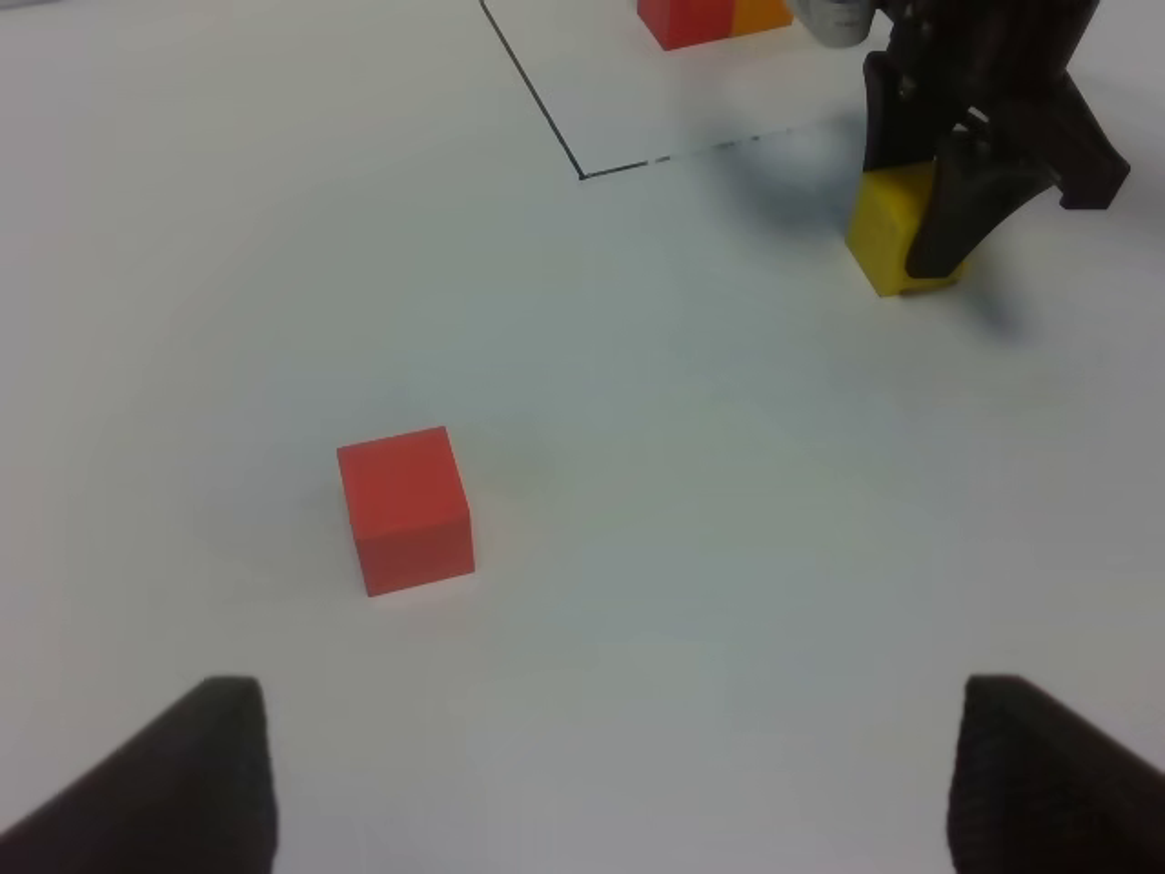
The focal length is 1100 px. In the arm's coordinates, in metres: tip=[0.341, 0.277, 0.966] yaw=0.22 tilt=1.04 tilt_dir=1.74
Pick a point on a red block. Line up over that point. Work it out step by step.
Red block: at (403, 481)
Spot straight below the gripper: below the image
Offset right in the image ≈ -0.054 m
Offset up in the image ≈ 0.169 m
Image right, in the arm's axes = (cos(yaw), sin(yaw)) = (cos(0.22), sin(0.22)) = (0.976, 0.218)
Image up, in the arm's axes = (-sin(yaw), cos(yaw)) = (-0.218, 0.976)
Move = offset right · image right + offset up · image up = -0.054 · (0.976, 0.218) + 0.169 · (-0.218, 0.976) = (-0.090, 0.153) m
Target = tip + move = (0.341, 0.277) + (-0.090, 0.153) = (0.251, 0.430) m
Distance to move = √((-0.090)² + 0.153²) = 0.178 m
Lined up before the move (within 0.02 m)? 0.178 ≥ 0.02, so no
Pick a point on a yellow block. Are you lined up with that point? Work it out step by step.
Yellow block: at (892, 195)
Spot straight below the gripper: below the image
Offset right in the image ≈ 0.144 m
Offset up in the image ≈ 0.317 m
Image right, in the arm's axes = (cos(yaw), sin(yaw)) = (cos(0.22), sin(0.22)) = (0.976, 0.218)
Image up, in the arm's axes = (-sin(yaw), cos(yaw)) = (-0.218, 0.976)
Move = offset right · image right + offset up · image up = 0.144 · (0.976, 0.218) + 0.317 · (-0.218, 0.976) = (0.071, 0.341) m
Target = tip + move = (0.341, 0.277) + (0.071, 0.341) = (0.412, 0.618) m
Distance to move = √(0.071² + 0.341²) = 0.348 m
Lined up (within 0.02 m)? 0.348 ≥ 0.02, so no
